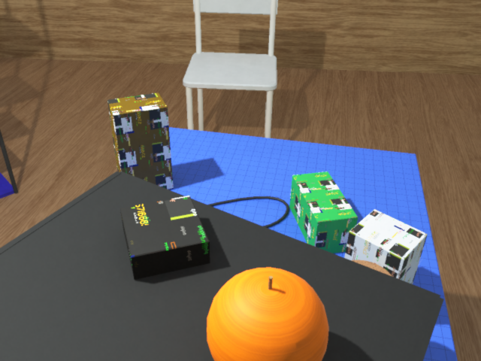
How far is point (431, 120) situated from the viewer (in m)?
2.999

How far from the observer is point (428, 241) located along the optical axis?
818 millimetres

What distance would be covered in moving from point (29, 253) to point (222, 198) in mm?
482

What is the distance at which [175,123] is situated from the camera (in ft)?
9.540

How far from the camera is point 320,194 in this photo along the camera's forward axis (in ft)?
2.639

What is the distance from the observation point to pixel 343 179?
970 millimetres

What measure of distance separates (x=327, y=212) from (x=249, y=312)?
476 mm

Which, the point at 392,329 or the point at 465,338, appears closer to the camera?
the point at 392,329

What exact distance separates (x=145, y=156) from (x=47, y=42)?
3.240 m

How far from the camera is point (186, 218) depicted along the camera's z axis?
0.458 meters

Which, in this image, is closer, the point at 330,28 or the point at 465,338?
the point at 465,338

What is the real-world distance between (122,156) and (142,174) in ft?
0.175

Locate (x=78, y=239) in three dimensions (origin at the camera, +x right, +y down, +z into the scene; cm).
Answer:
(-15.6, 5.7, 47.3)

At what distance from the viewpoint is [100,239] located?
1.553 ft

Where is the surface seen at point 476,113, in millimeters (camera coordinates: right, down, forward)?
(1487, -418, 3088)

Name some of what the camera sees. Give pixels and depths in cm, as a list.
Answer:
- box (164, 237): 43.5 cm

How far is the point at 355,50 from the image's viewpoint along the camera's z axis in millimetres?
3583

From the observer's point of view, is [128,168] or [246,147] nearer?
[128,168]
